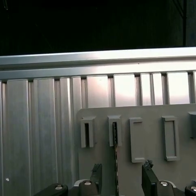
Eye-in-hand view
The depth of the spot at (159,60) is 9.2 in.
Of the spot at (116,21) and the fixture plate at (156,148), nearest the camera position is the fixture plate at (156,148).
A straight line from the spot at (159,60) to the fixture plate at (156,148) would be 5.0 in long.
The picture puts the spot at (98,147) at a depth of 8.9 in.
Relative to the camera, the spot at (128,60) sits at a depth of 9.3 in.
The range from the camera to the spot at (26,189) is 9.3 in.
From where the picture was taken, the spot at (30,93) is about 9.6 in away.
